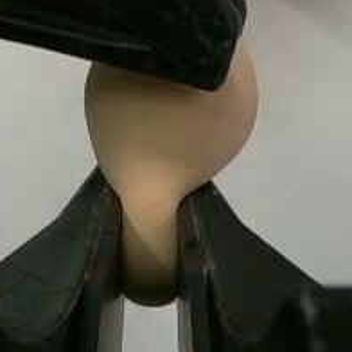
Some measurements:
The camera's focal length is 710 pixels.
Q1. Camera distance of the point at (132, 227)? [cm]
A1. It's 11.9 cm away.

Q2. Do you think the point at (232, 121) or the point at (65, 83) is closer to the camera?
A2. The point at (232, 121) is nearer.

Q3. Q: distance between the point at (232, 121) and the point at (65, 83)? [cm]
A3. 40.6 cm

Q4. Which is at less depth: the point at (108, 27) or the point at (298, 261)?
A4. The point at (108, 27), I think.

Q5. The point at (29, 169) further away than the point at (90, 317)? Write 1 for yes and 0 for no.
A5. 1

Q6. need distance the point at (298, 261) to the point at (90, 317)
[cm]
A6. My estimate is 35.6 cm.

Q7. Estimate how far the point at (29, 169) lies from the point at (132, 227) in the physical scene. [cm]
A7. I'd say 37.1 cm.

